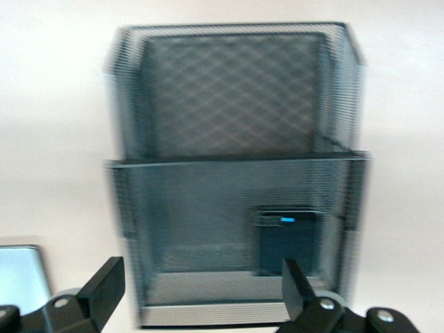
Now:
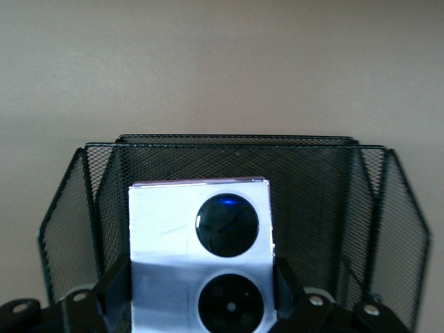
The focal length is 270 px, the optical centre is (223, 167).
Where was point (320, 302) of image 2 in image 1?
on the gripper
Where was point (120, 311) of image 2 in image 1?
on the gripper
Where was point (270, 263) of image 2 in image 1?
moved
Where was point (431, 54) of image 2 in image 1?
out of view
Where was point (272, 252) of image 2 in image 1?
moved
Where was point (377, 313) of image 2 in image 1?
on the gripper
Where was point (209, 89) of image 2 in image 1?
out of view
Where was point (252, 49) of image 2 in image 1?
out of view
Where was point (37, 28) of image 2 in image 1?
out of view
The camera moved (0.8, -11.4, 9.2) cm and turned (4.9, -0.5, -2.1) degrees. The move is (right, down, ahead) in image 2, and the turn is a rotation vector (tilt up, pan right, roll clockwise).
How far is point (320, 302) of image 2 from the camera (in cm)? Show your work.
Same point in image 1: it moves with the camera, so can't triangulate
Depth ≈ 10.5 cm
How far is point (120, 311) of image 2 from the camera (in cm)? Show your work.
Same point in image 1: it moves with the camera, so can't triangulate
Depth ≈ 13.0 cm
